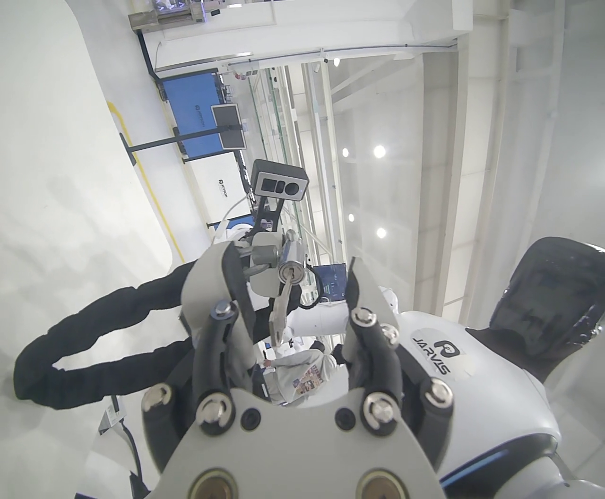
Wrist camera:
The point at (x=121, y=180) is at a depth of 0.46 meters.
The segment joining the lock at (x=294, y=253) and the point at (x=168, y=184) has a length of 4.06 meters.
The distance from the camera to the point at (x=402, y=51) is 3.58 meters.
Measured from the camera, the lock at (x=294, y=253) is 0.16 meters away.
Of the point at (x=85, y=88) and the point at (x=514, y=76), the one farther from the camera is the point at (x=514, y=76).
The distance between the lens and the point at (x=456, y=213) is 3.94 meters.
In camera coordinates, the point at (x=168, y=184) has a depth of 3.46 meters.
